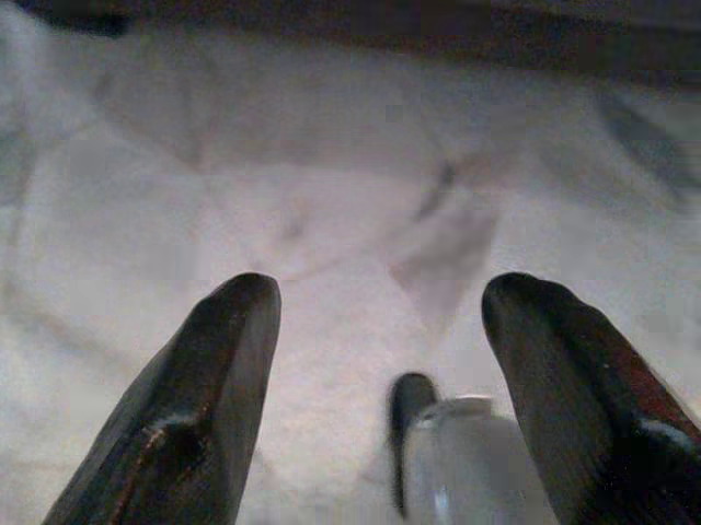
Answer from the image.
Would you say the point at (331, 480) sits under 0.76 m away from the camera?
yes
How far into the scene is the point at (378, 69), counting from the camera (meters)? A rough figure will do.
0.83
